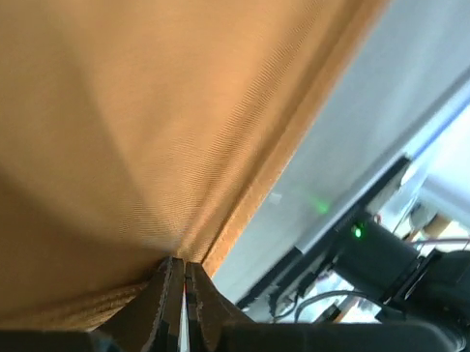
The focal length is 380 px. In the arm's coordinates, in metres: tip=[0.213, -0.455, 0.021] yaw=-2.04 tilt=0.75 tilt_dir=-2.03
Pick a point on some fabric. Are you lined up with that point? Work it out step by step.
Fabric: pixel (79, 132)
Spot straight below the gripper: (172, 254)
Offset right in the picture ≈ -0.026 m
Offset up in the picture ≈ 0.073 m
Picture right, in the arm's axes = (cos(yaw), sin(yaw)) = (cos(-2.04), sin(-2.04)) = (-0.452, -0.892)
Picture up, in the arm's axes = (-sin(yaw), cos(yaw)) = (0.892, -0.452)
Move = offset right × picture right + offset up × picture up = -0.026 × (-0.452, -0.892) + 0.073 × (0.892, -0.452) = (0.077, -0.010) m
New position = tip + move = (0.213, -0.455) + (0.077, -0.010) = (0.290, -0.465) m
Length of the move = √(0.077² + (-0.010)²) = 0.078 m
Lined up (within 0.02 m)? 0.078 ≥ 0.02, so no
